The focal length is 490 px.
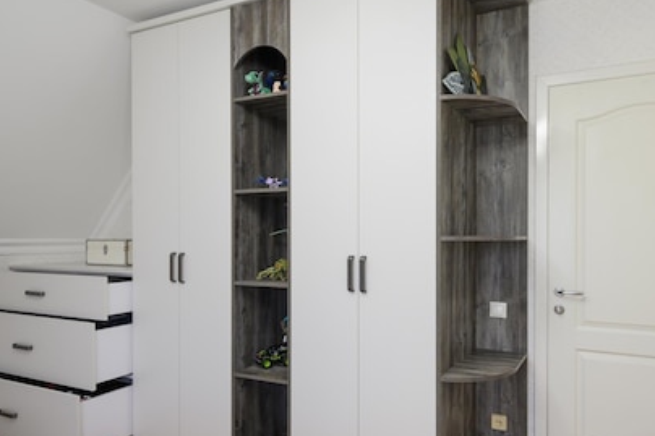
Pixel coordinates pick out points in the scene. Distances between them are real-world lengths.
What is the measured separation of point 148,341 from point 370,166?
5.39 ft

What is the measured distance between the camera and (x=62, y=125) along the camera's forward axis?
126 inches

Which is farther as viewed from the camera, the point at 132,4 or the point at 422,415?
the point at 132,4

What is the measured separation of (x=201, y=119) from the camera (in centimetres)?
272

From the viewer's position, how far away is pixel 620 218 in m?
2.16

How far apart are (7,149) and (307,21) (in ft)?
6.34

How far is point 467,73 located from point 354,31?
54 centimetres

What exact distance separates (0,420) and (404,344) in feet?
8.02

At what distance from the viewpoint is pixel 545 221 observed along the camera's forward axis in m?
2.33

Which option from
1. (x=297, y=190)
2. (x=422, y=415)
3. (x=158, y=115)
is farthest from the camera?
(x=158, y=115)

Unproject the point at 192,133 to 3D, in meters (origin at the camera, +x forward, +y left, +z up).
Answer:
(2.75, 0.70, 0.44)

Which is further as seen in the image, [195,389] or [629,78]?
[195,389]

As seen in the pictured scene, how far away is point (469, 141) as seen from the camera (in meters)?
2.41

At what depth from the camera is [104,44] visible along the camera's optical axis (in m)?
3.09

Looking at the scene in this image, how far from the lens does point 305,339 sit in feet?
7.66

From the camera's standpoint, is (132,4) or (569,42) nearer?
(569,42)

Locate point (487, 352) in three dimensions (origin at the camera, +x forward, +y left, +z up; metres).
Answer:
(2.43, -0.82, -0.69)

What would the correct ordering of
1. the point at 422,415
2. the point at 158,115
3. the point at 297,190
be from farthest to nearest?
the point at 158,115, the point at 297,190, the point at 422,415

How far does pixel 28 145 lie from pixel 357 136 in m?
2.08

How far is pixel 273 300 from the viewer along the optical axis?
2852 mm

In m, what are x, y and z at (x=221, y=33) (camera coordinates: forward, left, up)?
(2.67, 0.53, 0.94)

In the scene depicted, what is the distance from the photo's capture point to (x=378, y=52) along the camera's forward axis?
85.8 inches

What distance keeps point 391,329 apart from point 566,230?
1.00 m
